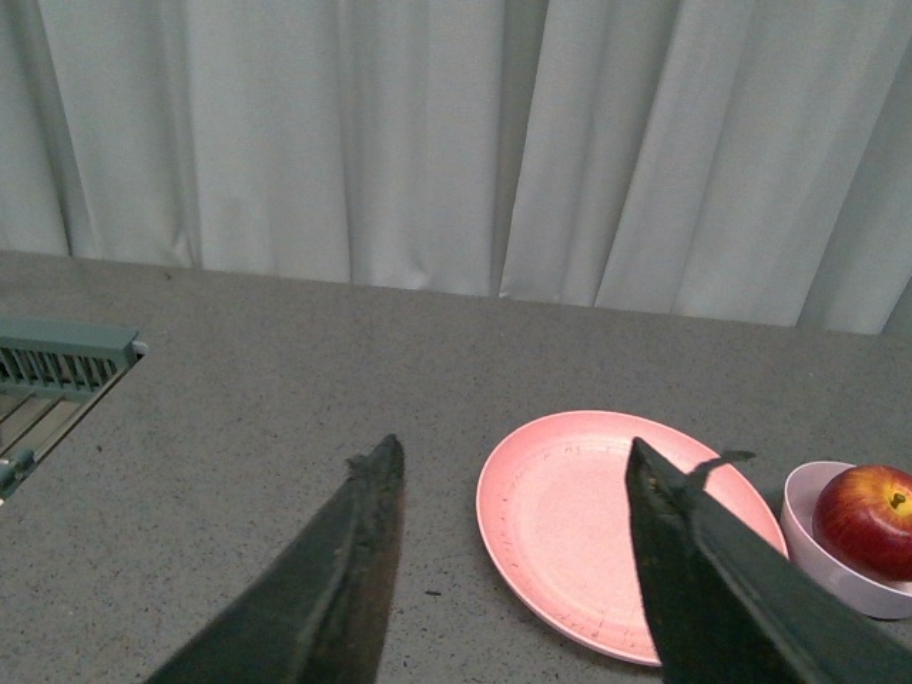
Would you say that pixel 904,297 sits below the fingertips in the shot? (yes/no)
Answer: no
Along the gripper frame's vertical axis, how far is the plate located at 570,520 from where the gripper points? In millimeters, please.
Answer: 271 mm down
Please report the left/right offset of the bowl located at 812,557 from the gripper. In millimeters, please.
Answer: 245 mm to the right
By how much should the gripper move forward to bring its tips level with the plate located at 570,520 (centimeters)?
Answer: 23.9 cm
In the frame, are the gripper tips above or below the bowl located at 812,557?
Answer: above
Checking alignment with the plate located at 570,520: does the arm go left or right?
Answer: right
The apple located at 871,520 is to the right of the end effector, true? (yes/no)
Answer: yes
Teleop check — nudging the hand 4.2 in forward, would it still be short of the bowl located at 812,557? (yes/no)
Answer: yes
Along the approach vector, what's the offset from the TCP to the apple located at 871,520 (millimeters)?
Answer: 201 mm
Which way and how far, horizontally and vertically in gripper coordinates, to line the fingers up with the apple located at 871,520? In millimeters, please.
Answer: 280 mm to the right, then 232 mm down
